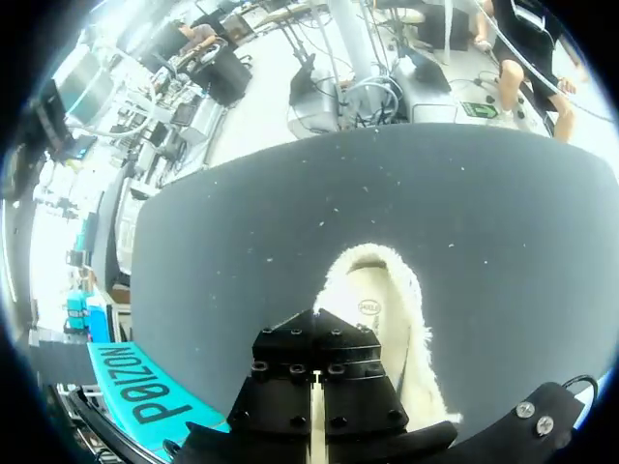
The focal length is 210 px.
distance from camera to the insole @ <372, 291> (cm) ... 12.6
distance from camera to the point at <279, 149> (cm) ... 23.6
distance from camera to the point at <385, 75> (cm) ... 65.2
